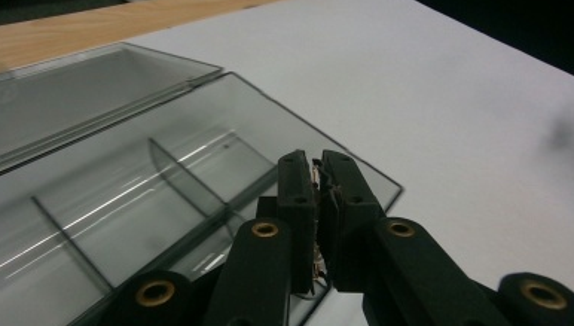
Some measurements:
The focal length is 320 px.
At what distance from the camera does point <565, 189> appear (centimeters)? 27.1
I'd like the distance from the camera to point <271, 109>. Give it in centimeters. 19.7
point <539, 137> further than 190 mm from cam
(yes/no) Yes.
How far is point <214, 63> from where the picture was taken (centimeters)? 27.6
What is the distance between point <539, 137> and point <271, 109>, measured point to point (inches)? 11.2
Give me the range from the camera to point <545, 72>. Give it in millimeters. 442
